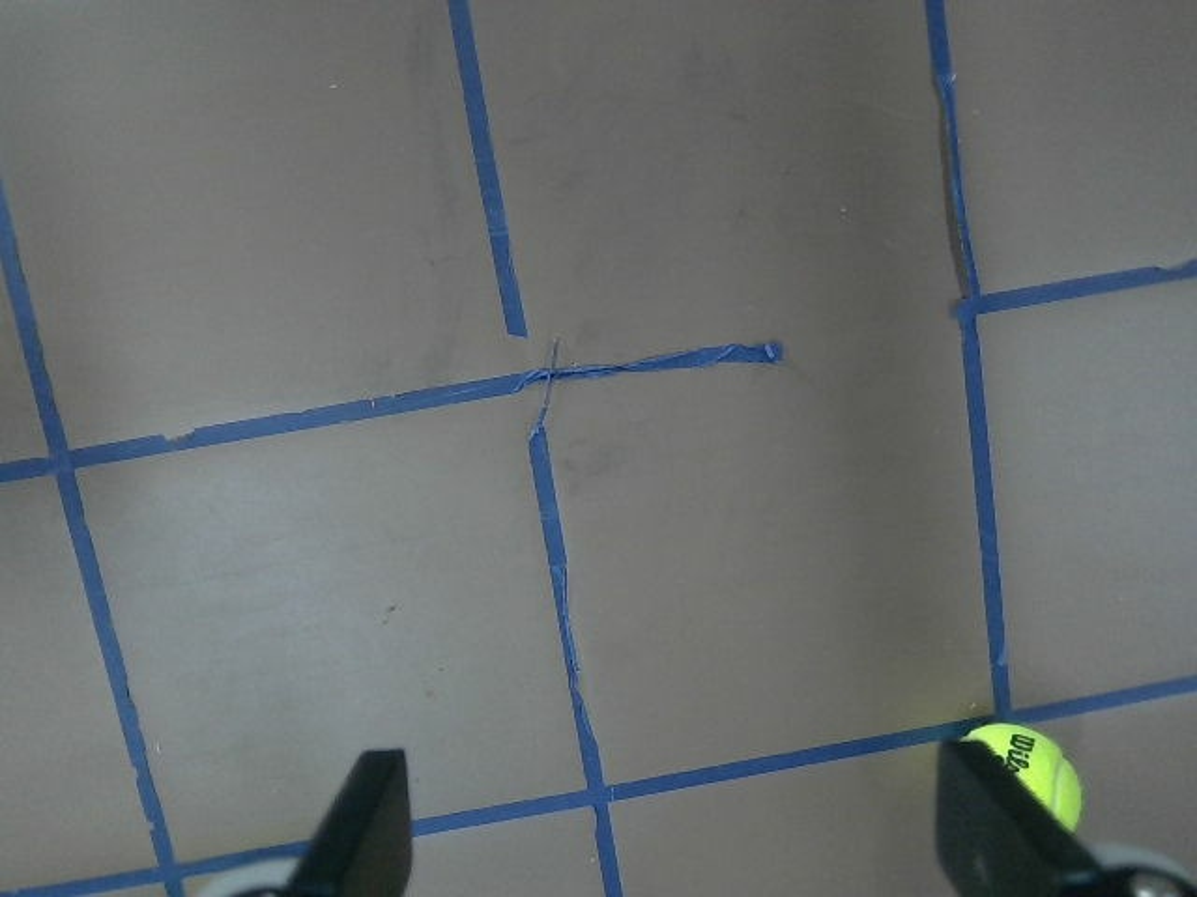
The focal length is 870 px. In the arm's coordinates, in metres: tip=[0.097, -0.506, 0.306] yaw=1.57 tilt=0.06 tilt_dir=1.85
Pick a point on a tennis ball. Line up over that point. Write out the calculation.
Tennis ball: at (1023, 748)
Going straight down, the gripper lands at: (596, 510)
Gap right in the image ~ 0.220 m
Gap up in the image ~ -0.127 m
Image right, in the arm's axes = (cos(yaw), sin(yaw)) = (cos(1.57), sin(1.57)) = (0.001, 1.000)
Image up, in the arm's axes = (-sin(yaw), cos(yaw)) = (-1.000, 0.001)
Move = gap right * image right + gap up * image up = 0.220 * (0.001, 1.000) + (-0.127) * (-1.000, 0.001) = (0.127, 0.220) m
Goal = tip + move = (0.097, -0.506) + (0.127, 0.220) = (0.224, -0.286) m
Length of the move = sqrt(0.127**2 + 0.220**2) = 0.254 m
Already lined up (within 0.02 m)? 0.254 >= 0.02, so no
